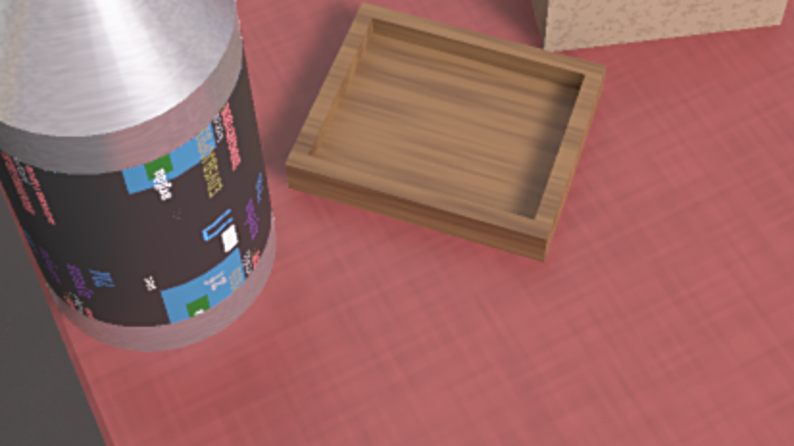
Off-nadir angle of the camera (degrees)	31
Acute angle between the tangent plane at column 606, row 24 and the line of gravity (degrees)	0
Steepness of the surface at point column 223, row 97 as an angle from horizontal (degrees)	90
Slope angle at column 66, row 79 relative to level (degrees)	55
